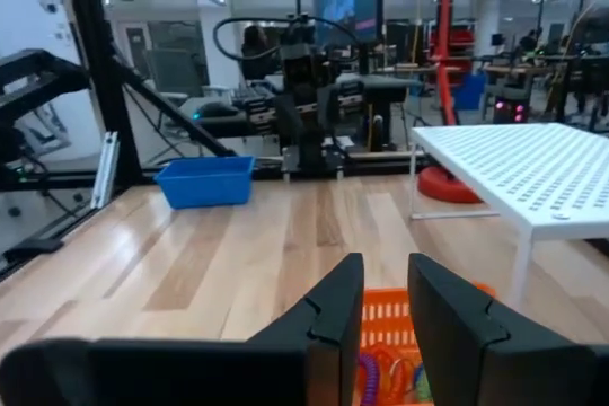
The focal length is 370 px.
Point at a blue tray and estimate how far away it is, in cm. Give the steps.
Location: (201, 182)
Edges: (159, 184), (251, 179)
Size in pixels = √((251 − 159)² + (184 − 179)²) = 92 px
Actual size ≈ 14.4 cm
Depth = focal length × actual size / size in pixels = 370 × 14.4 / 92 = 57.9 cm
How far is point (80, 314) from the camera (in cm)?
36.6
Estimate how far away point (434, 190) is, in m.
0.64
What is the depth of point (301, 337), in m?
0.06
